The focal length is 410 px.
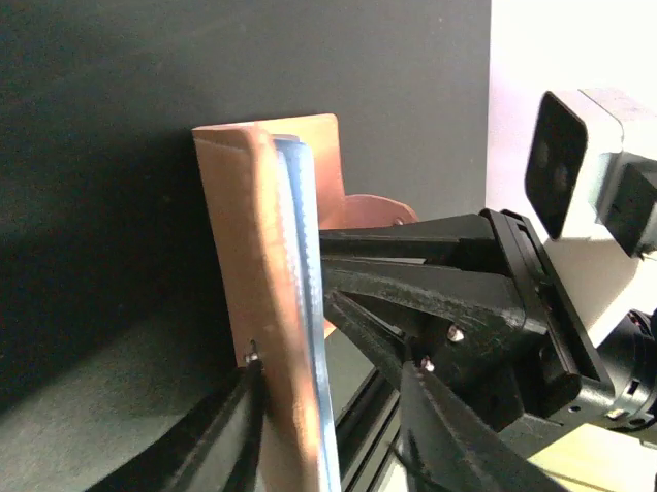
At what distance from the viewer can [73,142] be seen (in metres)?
0.094

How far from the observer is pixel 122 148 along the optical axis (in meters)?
0.105

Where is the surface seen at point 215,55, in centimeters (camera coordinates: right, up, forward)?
(-3.6, 6.1, 12.9)

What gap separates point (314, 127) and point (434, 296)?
0.091 m

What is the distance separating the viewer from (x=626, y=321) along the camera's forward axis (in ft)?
0.544

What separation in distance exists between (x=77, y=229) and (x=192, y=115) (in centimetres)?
4.9

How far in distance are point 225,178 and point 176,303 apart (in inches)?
1.99

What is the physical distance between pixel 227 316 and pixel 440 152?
29.2 centimetres

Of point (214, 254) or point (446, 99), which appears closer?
point (214, 254)

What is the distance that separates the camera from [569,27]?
553 millimetres

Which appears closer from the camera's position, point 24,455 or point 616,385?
point 24,455

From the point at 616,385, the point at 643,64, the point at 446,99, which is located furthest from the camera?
the point at 643,64

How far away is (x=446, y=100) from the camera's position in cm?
37.8

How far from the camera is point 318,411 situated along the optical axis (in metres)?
0.091

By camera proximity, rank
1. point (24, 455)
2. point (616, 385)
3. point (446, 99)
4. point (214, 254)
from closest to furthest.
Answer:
point (24, 455) → point (214, 254) → point (616, 385) → point (446, 99)

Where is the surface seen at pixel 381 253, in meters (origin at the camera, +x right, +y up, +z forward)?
(0.022, -0.003, 0.170)

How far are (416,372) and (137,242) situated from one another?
0.264 ft

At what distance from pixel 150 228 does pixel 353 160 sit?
0.431 feet

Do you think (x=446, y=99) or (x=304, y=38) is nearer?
(x=304, y=38)

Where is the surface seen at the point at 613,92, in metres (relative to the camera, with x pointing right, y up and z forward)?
(0.097, 0.052, 0.136)

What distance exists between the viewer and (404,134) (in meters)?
0.286

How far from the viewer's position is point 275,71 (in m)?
0.156

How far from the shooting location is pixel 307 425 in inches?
3.49
